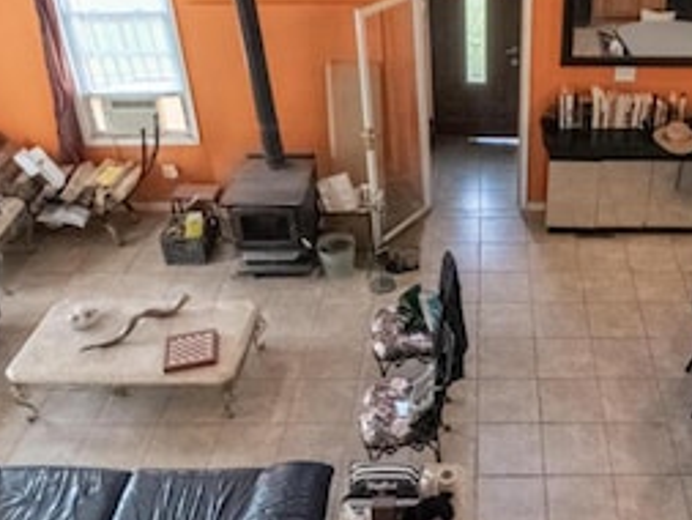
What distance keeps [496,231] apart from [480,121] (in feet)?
5.84

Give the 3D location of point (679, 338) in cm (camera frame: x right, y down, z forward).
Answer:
(233, 55, 549)

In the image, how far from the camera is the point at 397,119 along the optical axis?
22.7 feet

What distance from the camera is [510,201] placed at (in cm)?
725

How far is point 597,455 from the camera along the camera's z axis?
15.6 feet

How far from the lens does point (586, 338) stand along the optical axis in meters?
5.62

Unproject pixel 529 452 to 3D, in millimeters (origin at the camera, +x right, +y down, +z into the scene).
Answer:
(1101, 1138, 4851)

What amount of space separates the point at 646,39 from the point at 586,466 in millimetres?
3444

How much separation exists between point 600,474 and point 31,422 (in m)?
3.49

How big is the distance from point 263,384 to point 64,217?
2.45m

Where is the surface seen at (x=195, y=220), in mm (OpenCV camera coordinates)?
(-1119, -327, 6843)

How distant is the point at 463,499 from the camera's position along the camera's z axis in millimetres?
3955

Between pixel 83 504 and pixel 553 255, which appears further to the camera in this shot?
pixel 553 255

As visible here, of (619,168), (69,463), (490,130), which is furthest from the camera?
(490,130)

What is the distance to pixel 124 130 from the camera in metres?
7.38

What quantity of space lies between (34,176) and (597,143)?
14.9 feet

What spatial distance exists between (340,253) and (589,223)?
2.05m

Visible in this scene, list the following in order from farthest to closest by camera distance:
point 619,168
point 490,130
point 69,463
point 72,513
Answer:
point 490,130
point 619,168
point 69,463
point 72,513

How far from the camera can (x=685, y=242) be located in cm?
648

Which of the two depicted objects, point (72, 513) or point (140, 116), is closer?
point (72, 513)

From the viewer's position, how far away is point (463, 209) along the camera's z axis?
23.7 feet

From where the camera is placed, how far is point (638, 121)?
6.41 metres

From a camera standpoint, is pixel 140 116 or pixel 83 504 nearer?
pixel 83 504
